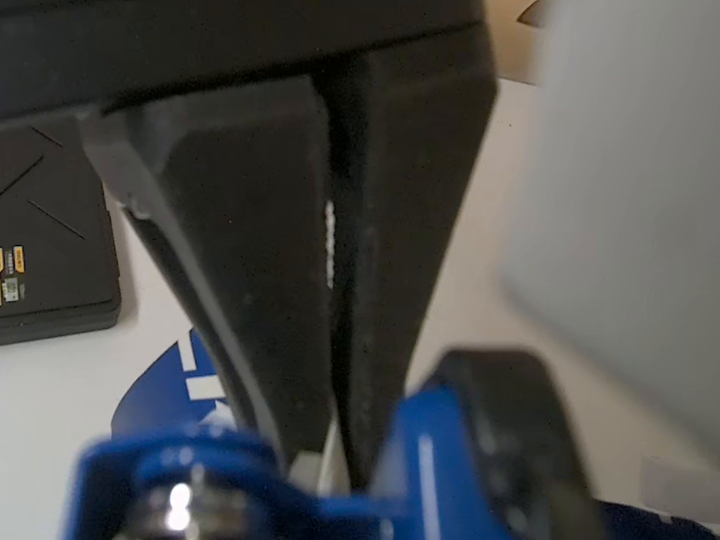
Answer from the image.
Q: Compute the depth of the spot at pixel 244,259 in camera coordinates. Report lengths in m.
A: Estimated at 0.082 m.
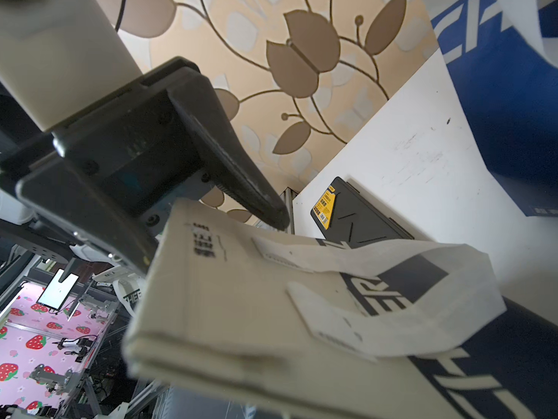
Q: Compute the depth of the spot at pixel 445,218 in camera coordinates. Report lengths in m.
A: Estimated at 0.288 m.
